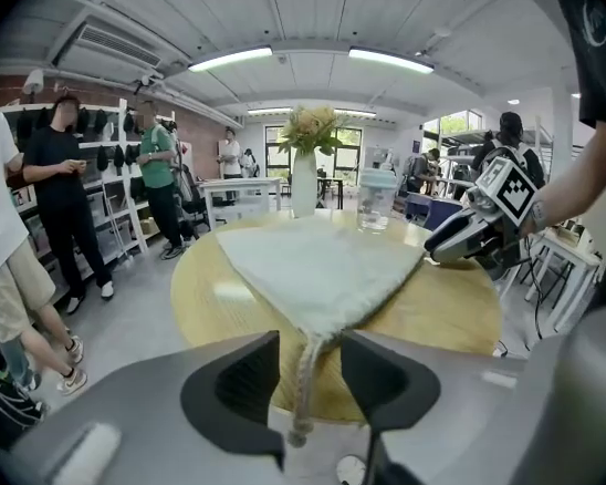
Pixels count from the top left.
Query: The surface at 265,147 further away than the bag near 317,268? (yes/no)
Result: yes
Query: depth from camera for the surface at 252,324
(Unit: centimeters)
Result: approx. 13.9cm
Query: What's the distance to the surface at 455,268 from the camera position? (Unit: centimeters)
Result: approx. 22.1cm
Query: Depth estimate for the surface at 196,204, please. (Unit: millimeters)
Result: approx. 2400mm
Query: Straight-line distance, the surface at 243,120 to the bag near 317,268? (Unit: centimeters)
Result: approx. 676.6cm
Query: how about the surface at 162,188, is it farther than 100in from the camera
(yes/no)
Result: no
